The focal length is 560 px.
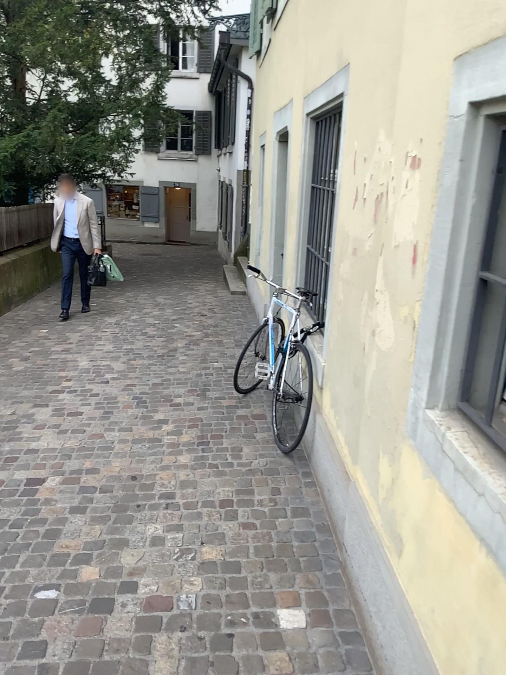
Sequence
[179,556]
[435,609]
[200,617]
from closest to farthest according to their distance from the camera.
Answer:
[435,609]
[200,617]
[179,556]

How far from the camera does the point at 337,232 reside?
8.93 feet

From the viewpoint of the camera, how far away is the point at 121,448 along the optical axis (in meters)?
3.44

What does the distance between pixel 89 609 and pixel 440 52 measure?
2178 mm

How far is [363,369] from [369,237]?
0.51 meters

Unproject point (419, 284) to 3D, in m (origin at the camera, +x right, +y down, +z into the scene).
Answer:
(0.47, -0.13, 1.56)

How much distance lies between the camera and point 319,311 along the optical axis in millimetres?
3838

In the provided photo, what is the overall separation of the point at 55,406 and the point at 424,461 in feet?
10.7

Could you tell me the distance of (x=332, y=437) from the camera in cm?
272

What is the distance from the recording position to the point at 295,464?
330 centimetres

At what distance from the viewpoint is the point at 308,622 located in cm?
206

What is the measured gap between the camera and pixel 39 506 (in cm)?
280

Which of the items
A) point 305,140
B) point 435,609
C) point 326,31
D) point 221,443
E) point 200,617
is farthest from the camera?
point 305,140

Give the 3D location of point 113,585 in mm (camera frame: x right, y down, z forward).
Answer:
(-554, 1019, 2238)

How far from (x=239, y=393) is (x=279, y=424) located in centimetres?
89

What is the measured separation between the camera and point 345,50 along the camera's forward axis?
8.61 feet

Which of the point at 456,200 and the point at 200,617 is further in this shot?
the point at 200,617

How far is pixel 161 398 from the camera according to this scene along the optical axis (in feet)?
14.1

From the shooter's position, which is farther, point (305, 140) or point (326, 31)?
point (305, 140)

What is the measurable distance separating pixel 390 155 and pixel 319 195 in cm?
203

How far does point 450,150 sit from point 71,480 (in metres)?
2.55

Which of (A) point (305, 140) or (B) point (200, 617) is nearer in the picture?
(B) point (200, 617)

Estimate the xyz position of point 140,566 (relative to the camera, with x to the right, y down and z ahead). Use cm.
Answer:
(-47, 99, 235)
